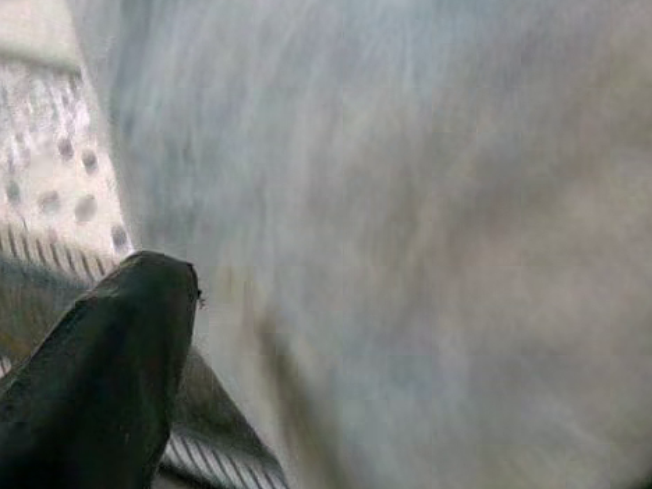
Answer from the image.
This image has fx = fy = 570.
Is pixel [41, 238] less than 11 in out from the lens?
Yes.
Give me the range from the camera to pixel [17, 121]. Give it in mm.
216
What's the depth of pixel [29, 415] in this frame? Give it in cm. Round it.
6
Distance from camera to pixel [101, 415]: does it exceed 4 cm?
Yes.
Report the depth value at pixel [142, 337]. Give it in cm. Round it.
8
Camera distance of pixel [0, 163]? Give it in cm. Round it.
21
